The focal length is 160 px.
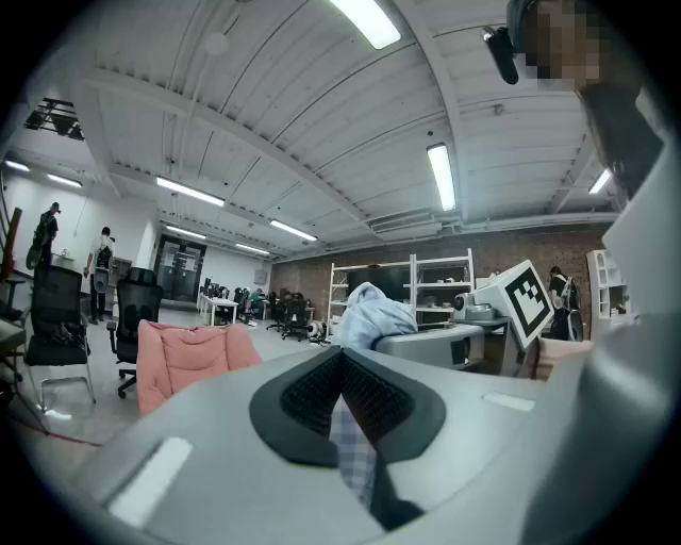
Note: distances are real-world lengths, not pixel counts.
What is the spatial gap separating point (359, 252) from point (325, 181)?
2312 mm

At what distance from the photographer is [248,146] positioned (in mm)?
1465

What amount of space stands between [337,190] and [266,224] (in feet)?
6.913

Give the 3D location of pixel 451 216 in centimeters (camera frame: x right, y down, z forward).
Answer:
(221.5, -111.1, 273.9)

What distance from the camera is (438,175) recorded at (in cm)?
151.1

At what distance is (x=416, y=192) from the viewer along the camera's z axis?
95.16 inches

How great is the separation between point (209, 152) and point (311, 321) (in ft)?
14.459

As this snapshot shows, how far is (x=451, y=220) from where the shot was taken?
2.756 metres

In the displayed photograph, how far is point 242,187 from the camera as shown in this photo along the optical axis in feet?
8.257

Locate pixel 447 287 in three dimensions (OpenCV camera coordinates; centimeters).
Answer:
(198.7, 29.4, 266.1)

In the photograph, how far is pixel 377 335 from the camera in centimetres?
13.1

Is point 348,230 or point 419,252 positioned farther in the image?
point 348,230

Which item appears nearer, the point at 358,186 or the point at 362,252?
the point at 358,186

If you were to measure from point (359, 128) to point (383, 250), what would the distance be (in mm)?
2894

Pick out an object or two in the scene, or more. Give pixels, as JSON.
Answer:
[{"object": "armchair", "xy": [192, 357]}]

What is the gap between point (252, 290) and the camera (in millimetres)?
4743

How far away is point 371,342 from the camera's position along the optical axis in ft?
0.422

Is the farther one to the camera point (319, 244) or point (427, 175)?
point (319, 244)
